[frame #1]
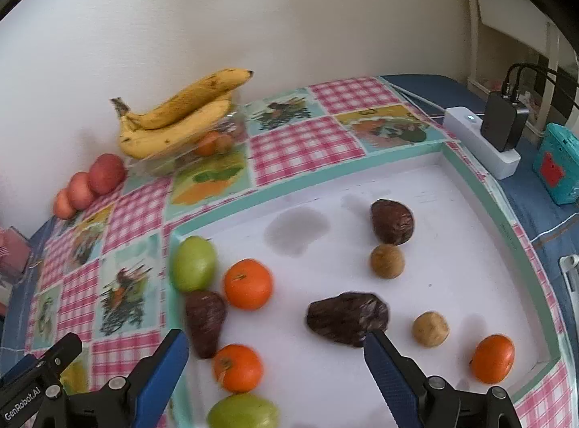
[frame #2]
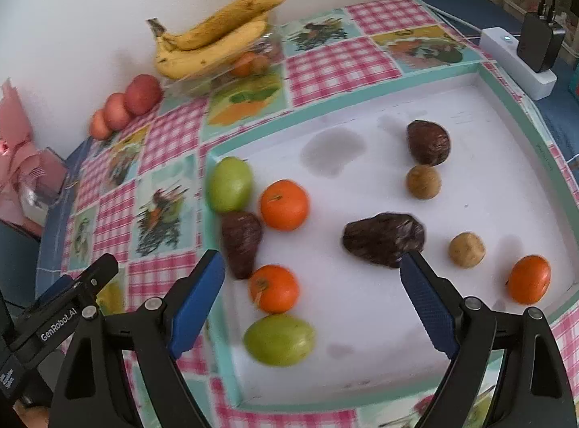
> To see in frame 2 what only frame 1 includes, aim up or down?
up
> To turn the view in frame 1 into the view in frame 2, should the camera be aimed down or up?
down
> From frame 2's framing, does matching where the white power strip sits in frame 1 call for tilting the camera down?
no
